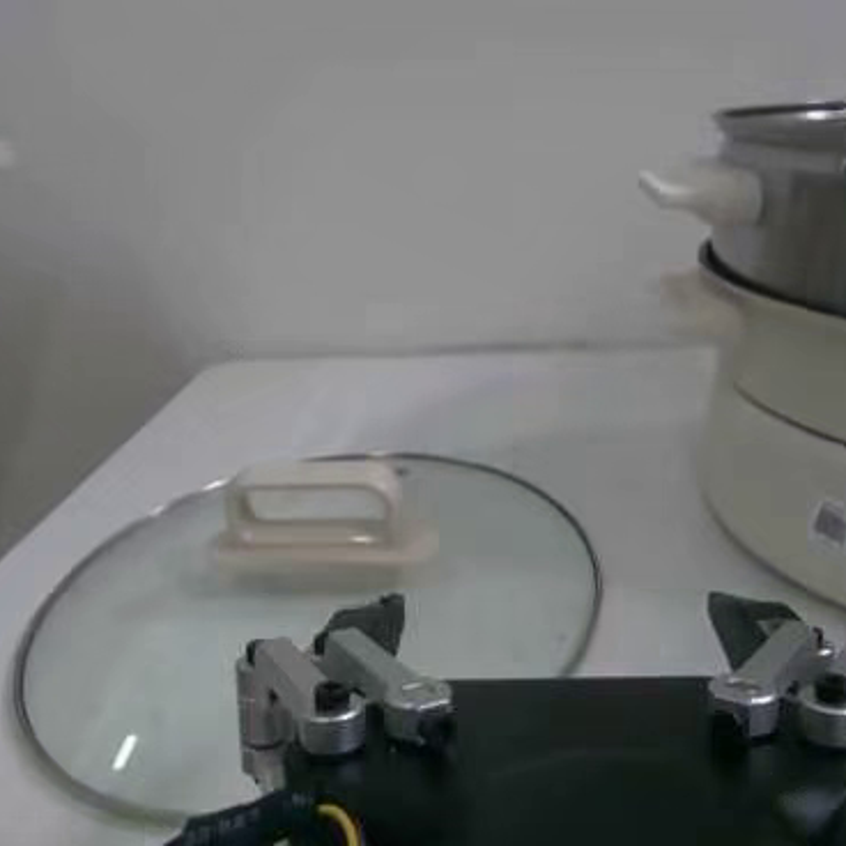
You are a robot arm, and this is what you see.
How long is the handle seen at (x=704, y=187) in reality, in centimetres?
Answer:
Around 5.3 cm, longest side.
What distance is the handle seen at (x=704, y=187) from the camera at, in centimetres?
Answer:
Roughly 34.2 cm.
